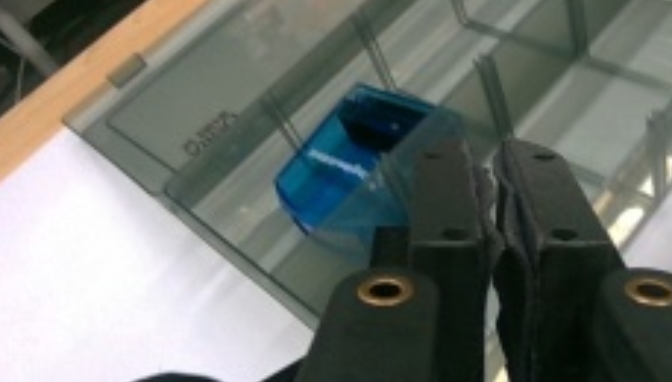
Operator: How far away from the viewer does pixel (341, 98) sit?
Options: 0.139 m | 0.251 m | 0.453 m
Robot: 0.251 m
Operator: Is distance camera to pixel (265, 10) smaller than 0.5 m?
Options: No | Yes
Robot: Yes
